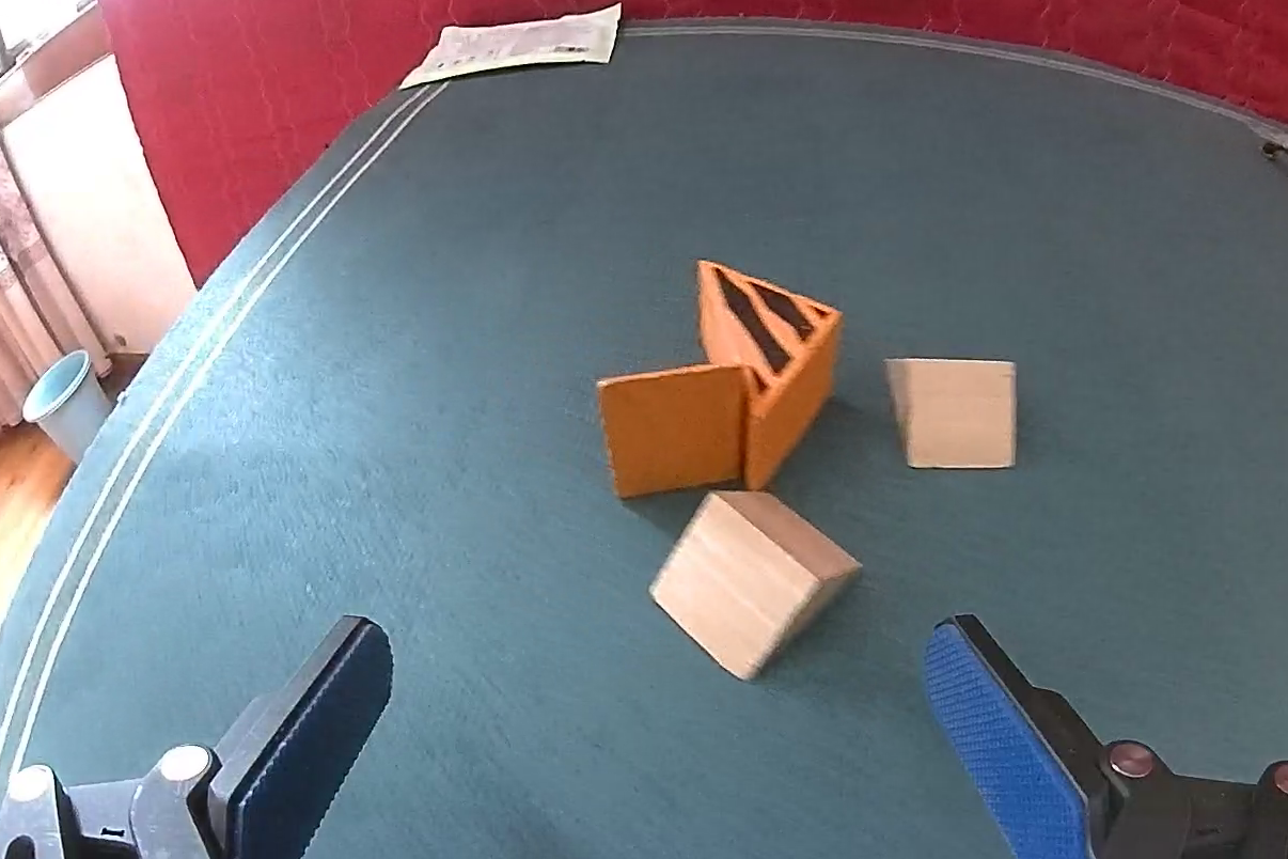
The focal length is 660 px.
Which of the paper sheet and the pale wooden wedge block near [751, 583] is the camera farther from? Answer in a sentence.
In this photo, of the paper sheet and the pale wooden wedge block near [751, 583], the more distant one is the paper sheet.
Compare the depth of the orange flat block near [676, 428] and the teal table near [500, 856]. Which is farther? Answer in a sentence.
In this photo, of the orange flat block near [676, 428] and the teal table, the more distant one is the orange flat block.
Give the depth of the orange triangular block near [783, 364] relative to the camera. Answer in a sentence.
In this image, the depth of the orange triangular block near [783, 364] is roughly 14.4 cm.
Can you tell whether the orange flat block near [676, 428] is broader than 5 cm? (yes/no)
no
